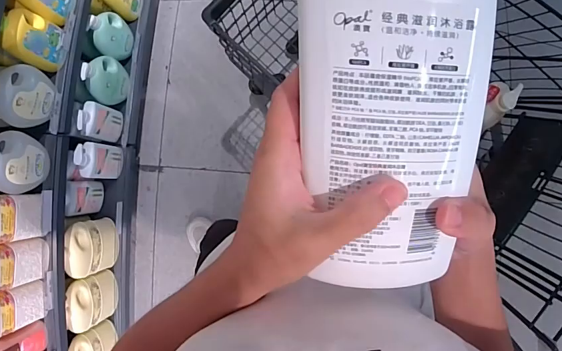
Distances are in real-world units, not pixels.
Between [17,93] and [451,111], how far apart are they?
33.09 inches

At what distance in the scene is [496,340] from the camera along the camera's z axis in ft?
0.998

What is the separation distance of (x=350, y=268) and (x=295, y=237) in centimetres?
4.9

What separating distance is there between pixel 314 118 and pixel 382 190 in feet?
0.157

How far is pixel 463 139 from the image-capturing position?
0.639 feet

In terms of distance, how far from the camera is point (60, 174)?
0.892 m

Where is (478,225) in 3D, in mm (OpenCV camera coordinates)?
(114, 28, 216)

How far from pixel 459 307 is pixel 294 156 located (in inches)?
7.69

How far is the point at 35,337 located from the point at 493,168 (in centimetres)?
110.7

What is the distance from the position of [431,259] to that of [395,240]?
3.1cm

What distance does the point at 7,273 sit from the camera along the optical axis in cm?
72.7

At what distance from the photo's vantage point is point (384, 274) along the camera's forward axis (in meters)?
0.233

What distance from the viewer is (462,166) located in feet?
0.666

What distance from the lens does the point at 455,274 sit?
289mm

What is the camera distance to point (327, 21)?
172mm

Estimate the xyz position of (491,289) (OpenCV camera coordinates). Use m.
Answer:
(0.174, 0.091, 0.297)

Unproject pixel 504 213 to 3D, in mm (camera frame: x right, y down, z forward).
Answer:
(379, 59, 617)

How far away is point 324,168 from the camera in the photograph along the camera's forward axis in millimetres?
208
